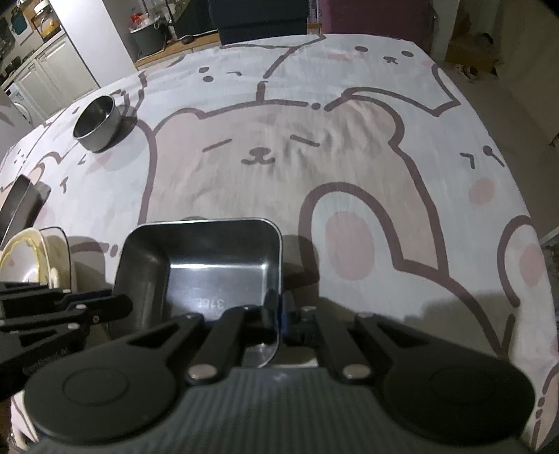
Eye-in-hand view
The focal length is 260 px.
- Tell me the distance from the viewpoint to the surface at (286, 115).
- 292 millimeters.
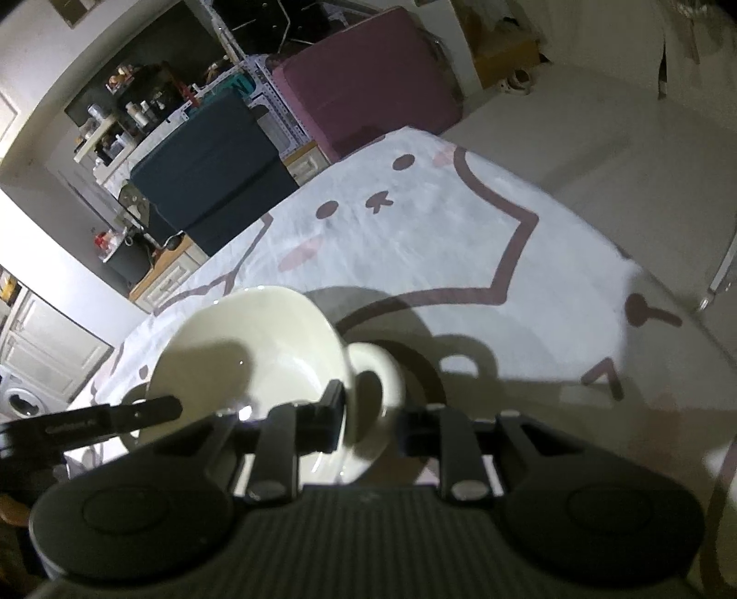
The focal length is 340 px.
- Tell me the distance from the viewpoint to the surface at (272, 127).
- 1598 millimeters.
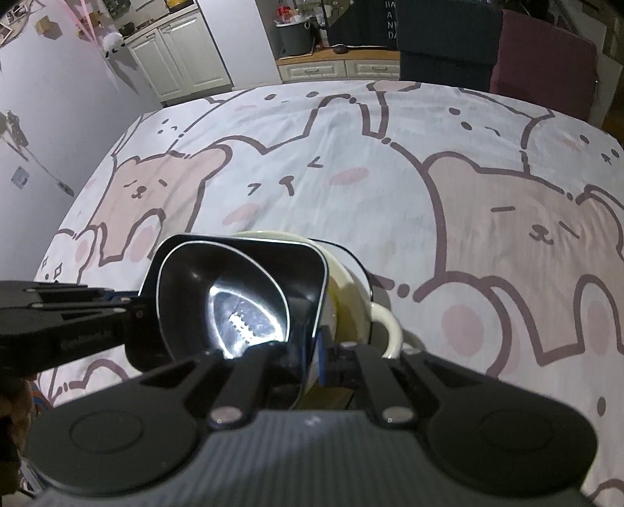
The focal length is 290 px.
- Tell me the distance from the viewpoint to the surface at (454, 60).
- 786 millimeters.
